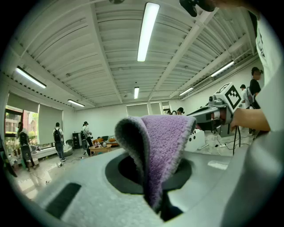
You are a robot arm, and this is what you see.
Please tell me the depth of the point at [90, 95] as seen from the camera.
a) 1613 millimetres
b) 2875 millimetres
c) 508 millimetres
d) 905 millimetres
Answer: b)
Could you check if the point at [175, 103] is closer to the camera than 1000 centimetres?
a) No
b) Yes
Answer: b)
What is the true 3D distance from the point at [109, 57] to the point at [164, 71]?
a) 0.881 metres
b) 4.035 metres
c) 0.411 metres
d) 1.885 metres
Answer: d)
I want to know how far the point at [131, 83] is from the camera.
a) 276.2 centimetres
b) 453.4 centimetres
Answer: a)
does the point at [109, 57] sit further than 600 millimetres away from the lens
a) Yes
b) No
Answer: a)
